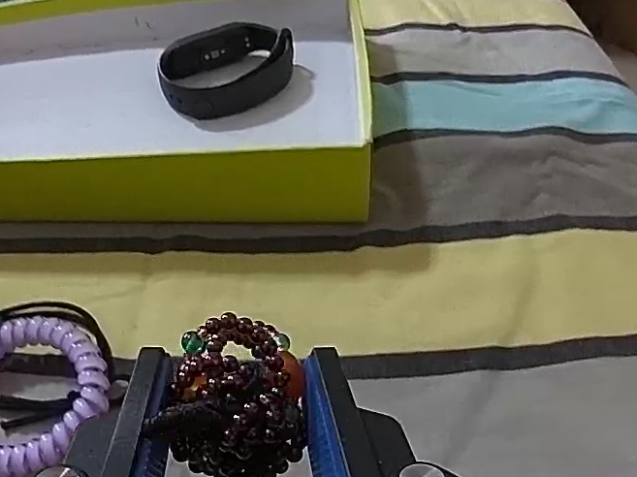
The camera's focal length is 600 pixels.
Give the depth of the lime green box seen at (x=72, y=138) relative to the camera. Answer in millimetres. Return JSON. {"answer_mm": 265}
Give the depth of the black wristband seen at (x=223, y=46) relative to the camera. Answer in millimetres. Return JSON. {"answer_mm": 286}
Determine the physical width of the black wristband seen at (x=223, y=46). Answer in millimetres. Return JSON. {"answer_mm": 62}
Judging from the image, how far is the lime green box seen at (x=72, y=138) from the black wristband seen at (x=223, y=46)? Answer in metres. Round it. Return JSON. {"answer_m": 0.09}
